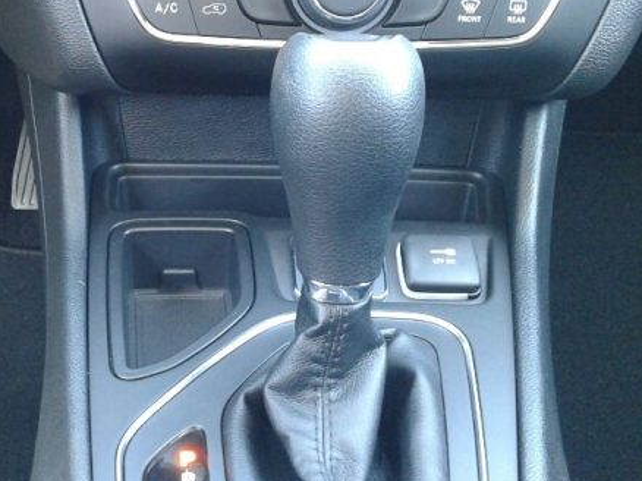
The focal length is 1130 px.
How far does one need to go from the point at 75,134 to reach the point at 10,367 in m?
0.58

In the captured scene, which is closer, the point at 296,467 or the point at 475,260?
the point at 296,467

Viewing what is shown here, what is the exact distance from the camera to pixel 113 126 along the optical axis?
1009 millimetres

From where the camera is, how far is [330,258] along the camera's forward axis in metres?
0.75

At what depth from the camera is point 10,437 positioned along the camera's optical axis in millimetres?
1404

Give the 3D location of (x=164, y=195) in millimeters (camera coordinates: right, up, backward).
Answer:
(-145, 41, -1039)

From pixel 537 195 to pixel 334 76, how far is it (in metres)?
0.39

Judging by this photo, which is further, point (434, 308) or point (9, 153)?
point (9, 153)

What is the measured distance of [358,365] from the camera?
819 millimetres

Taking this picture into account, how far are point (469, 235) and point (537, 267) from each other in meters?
0.06

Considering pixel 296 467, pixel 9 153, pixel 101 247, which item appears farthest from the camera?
pixel 9 153

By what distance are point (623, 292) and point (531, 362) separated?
729 millimetres

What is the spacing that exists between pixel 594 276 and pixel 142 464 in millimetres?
946

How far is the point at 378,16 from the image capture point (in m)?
0.85

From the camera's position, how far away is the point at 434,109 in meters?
1.03

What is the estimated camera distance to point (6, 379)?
1458mm

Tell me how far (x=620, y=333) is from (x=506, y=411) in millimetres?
708

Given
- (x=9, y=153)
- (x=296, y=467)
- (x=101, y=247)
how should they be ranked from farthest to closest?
(x=9, y=153), (x=101, y=247), (x=296, y=467)

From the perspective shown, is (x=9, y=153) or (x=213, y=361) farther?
(x=9, y=153)

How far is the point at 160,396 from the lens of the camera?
2.93 feet

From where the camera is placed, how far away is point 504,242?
1006mm

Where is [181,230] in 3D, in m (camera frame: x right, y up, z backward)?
(-0.13, 0.01, -1.01)

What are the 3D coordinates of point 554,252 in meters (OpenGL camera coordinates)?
(0.34, -0.02, -1.66)
